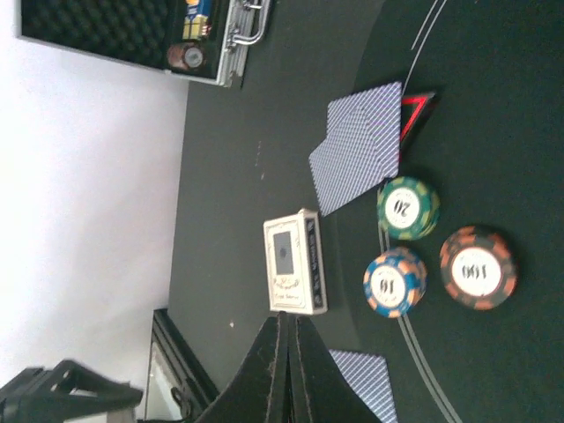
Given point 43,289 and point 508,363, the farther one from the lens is point 43,289.
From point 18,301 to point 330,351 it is 572 mm.
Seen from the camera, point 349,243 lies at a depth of 286 mm.
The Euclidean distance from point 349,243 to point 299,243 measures 47 mm.
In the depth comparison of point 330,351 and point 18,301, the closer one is point 330,351.
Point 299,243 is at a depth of 311 mm.
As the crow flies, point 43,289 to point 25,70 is 364 mm.
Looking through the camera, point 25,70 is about 515 mm away.
